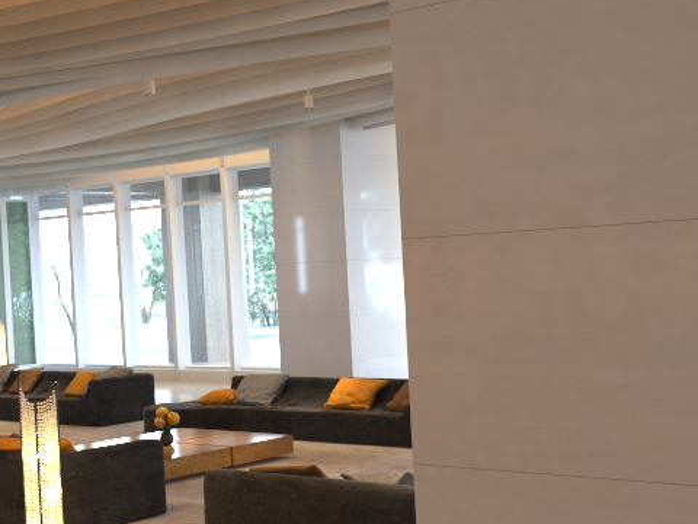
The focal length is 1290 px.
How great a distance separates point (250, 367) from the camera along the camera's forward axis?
20901 mm

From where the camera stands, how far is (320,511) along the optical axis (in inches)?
288

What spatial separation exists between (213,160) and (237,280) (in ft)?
6.53

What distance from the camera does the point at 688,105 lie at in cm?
300

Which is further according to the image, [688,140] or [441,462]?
[441,462]

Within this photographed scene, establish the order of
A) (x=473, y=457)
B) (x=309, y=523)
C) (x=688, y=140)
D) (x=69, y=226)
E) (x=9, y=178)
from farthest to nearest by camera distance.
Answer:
(x=69, y=226)
(x=9, y=178)
(x=309, y=523)
(x=473, y=457)
(x=688, y=140)

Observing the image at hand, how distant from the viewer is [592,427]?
3194 mm

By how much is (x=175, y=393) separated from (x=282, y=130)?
5.46 metres

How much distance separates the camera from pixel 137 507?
9.45m

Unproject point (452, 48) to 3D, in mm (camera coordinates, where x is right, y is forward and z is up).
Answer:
(277, 3440, 568)

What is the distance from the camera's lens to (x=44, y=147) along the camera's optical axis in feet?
55.0

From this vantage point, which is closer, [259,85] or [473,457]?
[473,457]

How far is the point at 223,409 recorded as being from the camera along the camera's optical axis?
1417 centimetres

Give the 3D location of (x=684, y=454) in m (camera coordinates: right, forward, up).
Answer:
(0.79, 3.03, -0.46)

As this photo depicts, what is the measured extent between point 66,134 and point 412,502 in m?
10.2

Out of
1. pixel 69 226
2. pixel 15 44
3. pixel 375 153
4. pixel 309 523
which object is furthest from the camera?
pixel 69 226

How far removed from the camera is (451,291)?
3.47m

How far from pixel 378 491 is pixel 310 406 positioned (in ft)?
22.5

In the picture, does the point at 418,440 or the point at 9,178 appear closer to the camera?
the point at 418,440

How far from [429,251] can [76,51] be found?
281 inches

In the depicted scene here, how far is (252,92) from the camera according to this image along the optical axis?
42.2 ft

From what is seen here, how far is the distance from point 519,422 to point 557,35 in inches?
39.1

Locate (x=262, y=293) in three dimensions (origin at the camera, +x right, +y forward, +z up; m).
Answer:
(-1.39, 20.78, -0.51)
